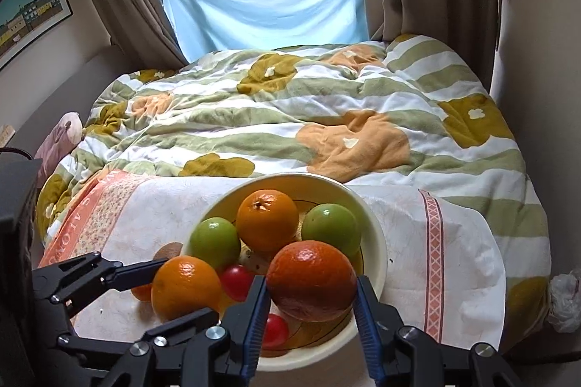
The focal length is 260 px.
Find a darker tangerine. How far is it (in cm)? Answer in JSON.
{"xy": [312, 281], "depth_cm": 9.6}
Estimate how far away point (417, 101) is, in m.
0.600
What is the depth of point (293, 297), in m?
0.098
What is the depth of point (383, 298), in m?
0.221
